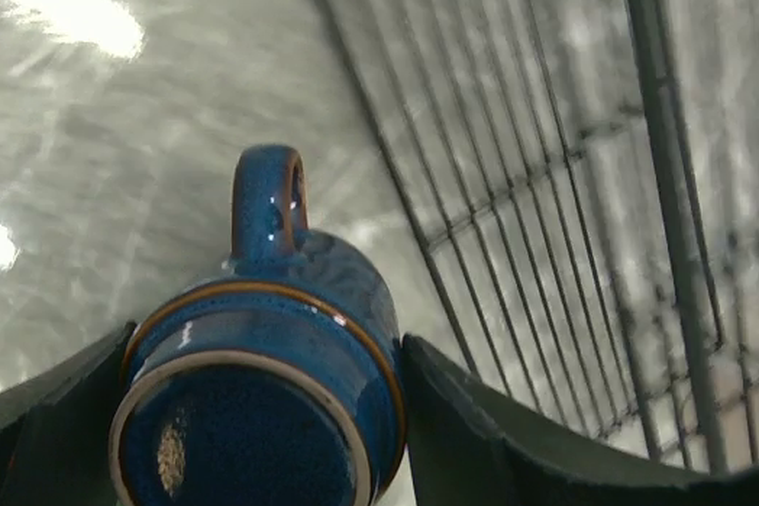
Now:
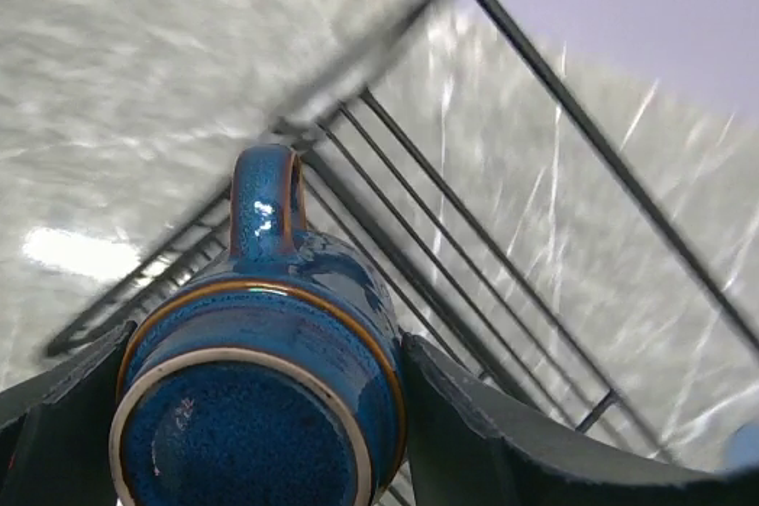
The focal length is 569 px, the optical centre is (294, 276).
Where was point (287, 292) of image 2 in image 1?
moved
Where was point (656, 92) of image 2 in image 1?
out of view
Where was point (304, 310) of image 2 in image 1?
moved
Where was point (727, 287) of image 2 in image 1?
out of view
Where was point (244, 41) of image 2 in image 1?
out of view
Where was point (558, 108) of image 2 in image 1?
out of view
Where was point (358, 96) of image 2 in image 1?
out of view
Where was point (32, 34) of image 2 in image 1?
out of view
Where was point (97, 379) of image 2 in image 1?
on the gripper
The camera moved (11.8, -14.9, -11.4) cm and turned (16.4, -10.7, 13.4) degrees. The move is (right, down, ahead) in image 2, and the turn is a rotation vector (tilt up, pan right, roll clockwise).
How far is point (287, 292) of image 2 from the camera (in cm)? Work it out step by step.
In image 1: it moved, so can't triangulate
Depth ≈ 11.6 cm
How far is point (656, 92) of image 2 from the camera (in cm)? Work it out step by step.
In image 1: out of view, so can't triangulate
Depth ≈ 48.4 cm
